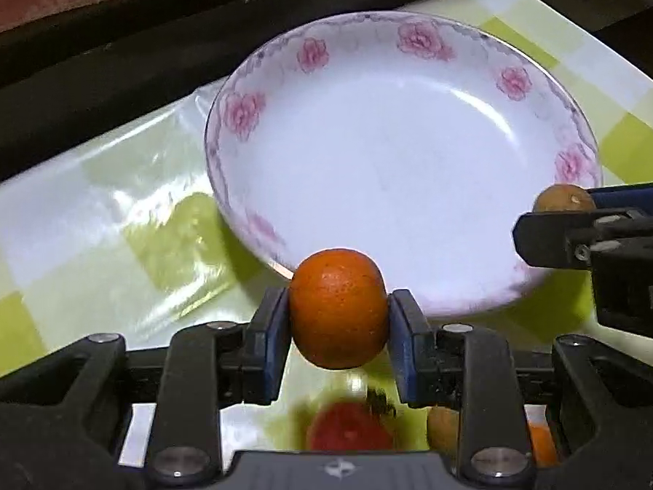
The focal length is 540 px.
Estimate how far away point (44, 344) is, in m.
0.20
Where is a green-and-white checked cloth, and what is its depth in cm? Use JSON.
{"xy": [109, 239], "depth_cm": 23.6}
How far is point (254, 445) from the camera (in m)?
0.18
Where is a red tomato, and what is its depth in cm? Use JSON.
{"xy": [343, 426], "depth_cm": 16.9}
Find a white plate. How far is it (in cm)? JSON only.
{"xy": [397, 137], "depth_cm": 28.0}
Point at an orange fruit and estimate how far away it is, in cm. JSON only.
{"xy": [335, 287], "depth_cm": 13.5}
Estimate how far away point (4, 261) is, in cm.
22.1
